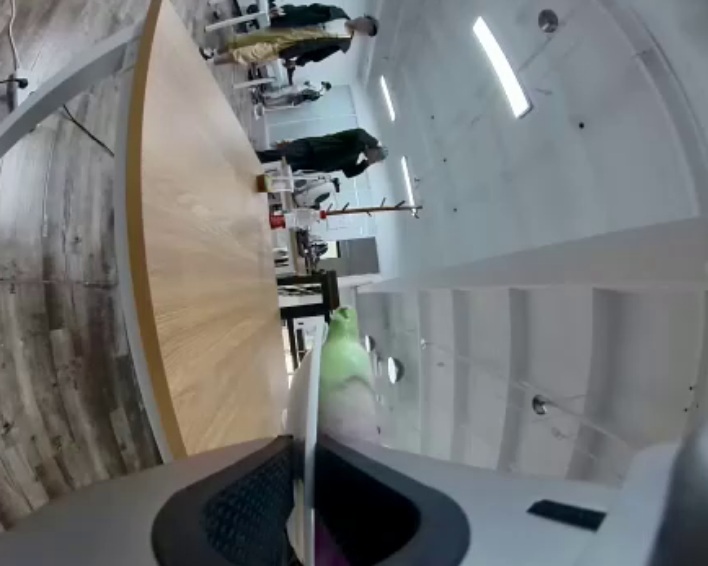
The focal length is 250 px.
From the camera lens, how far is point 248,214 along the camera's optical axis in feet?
2.15

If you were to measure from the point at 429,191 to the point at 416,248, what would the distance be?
1365 mm

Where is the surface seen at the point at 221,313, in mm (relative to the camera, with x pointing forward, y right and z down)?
(389, -231, 51)

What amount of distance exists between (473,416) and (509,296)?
96.17 inches

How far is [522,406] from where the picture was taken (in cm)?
316.8

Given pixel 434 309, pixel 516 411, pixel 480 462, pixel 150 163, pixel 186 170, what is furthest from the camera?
pixel 434 309

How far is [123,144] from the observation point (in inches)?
7.72

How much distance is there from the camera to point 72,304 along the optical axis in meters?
0.55

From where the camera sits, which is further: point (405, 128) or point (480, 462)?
point (405, 128)

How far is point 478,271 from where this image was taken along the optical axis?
75.91 inches

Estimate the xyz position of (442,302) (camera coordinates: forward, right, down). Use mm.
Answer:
(5385, 1938, 395)

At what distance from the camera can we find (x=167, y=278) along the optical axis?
24.0cm

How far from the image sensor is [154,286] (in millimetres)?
212

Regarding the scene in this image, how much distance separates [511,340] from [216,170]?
4260 millimetres

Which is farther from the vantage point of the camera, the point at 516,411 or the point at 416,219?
the point at 416,219

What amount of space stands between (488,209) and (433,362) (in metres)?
3.55

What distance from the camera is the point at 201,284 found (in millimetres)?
329

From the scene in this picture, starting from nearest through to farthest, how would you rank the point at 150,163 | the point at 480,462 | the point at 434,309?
the point at 150,163 → the point at 480,462 → the point at 434,309

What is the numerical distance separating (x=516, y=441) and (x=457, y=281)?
9.868ft

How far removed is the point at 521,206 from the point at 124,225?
4.09m

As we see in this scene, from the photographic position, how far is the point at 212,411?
0.29m

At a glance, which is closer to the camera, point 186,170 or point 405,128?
point 186,170

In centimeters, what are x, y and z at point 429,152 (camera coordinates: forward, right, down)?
(542.0, 176.0, -293.8)
